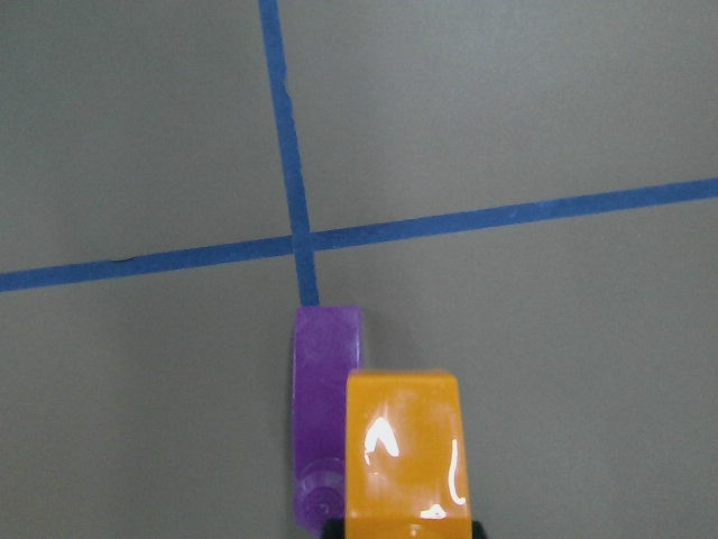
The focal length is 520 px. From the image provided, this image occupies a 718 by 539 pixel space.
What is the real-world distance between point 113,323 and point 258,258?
84 mm

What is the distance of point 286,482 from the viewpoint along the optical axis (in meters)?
0.263

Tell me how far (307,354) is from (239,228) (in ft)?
0.257

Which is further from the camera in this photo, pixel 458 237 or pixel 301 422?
pixel 458 237

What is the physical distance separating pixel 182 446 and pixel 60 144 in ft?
0.570

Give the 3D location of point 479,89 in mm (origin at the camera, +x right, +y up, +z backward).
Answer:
(62, 93, -270)

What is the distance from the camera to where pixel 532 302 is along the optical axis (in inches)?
10.35

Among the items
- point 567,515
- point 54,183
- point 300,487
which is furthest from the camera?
point 54,183

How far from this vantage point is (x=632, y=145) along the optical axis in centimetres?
26.4

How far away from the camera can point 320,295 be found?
0.879 ft

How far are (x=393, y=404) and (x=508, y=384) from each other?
5.08 inches

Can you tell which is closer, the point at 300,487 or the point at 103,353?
the point at 300,487

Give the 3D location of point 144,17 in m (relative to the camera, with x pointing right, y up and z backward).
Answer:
(-0.117, 0.136, -0.281)

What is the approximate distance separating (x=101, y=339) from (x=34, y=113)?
0.421 ft

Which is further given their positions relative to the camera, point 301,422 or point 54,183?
point 54,183

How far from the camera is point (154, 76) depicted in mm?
279

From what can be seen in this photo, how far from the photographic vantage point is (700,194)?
0.261 metres

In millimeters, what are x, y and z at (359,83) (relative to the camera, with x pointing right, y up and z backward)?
(0, 97, -273)

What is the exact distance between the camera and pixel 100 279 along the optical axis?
0.274m

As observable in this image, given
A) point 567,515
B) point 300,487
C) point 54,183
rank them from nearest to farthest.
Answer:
point 300,487 < point 567,515 < point 54,183

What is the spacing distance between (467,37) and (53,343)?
0.271 m

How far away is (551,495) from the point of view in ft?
0.842

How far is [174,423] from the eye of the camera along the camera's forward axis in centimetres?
26.8
